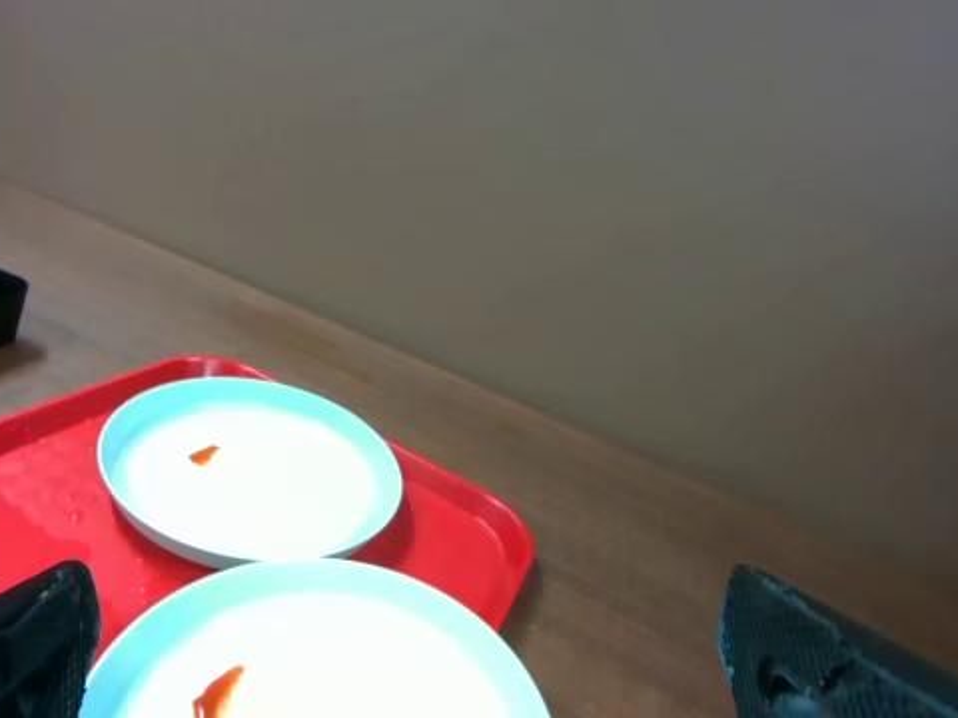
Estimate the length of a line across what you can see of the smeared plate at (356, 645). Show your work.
Actual size ≈ 17.2 cm
Edge pixels: (116, 639), (499, 639)
Apparent size = 499 - 116 = 383 px
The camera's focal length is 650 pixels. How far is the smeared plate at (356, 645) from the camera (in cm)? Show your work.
Distance = focal length × actual size / apparent size = 650 × 17.2 / 383 = 29.2 cm
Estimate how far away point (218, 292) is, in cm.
67.7
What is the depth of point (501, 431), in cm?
57.8
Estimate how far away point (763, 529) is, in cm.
55.3
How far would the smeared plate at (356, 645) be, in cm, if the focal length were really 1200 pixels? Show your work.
Distance = focal length × actual size / apparent size = 1200 × 17.2 / 383 = 53.9 cm
